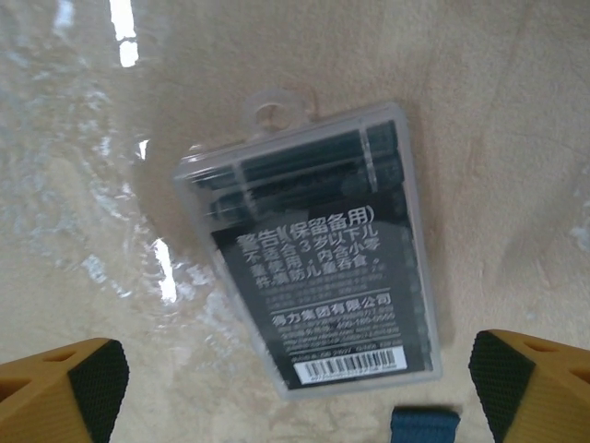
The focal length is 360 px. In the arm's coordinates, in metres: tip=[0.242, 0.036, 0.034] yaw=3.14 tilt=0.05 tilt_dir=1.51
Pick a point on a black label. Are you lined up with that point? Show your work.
Black label: at (313, 258)
Spot straight below the gripper: (294, 314)
Gap right in the picture ~ 0.005 m
Gap up in the picture ~ 0.020 m
Picture right, in the arm's axes = (cos(yaw), sin(yaw)) = (cos(3.14), sin(3.14)) = (-1.000, 0.002)
Picture up, in the arm's axes = (-sin(yaw), cos(yaw)) = (-0.002, -1.000)
Move = gap right * picture right + gap up * picture up = 0.005 * (-1.000, 0.002) + 0.020 * (-0.002, -1.000) = (-0.005, -0.020) m
Target = tip + move = (0.242, 0.036) + (-0.005, -0.020) = (0.237, 0.016) m
Length of the move = sqrt((-0.005)**2 + (-0.020)**2) = 0.021 m
Lined up (within 0.02 m)? 0.021 >= 0.02, so no
